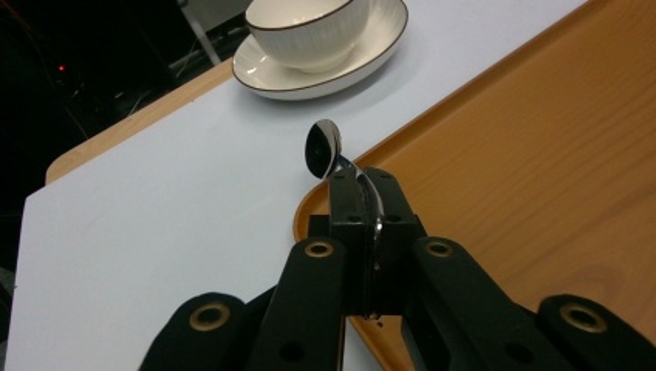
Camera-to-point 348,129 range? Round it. 0.28 m
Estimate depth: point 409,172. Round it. 0.23 m
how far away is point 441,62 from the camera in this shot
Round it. 0.30 m
